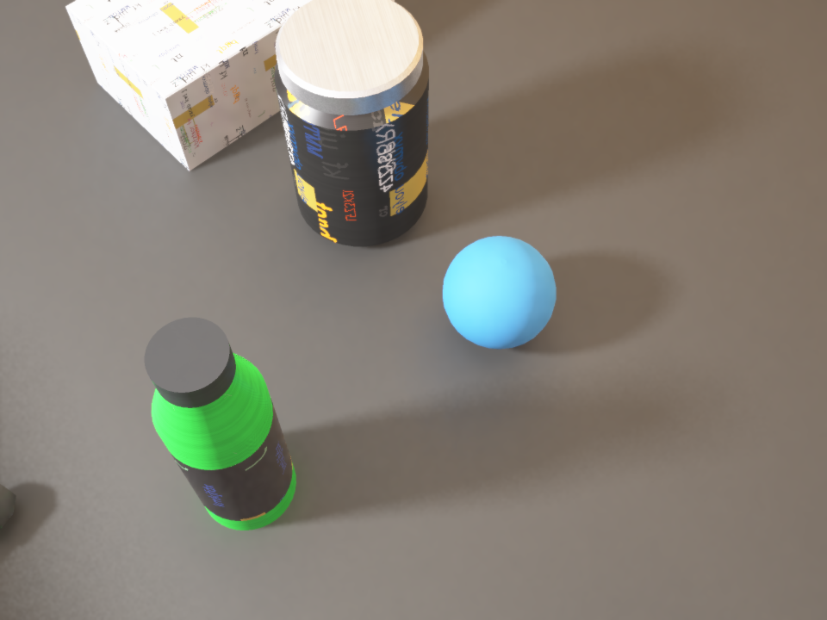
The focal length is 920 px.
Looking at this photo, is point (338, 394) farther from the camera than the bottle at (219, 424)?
Yep
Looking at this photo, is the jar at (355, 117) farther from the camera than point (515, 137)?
Nope
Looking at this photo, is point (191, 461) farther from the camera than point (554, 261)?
Nope
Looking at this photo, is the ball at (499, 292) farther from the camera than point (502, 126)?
Nope
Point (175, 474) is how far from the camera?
Approx. 44.5 cm
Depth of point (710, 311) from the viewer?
Approx. 48.9 cm
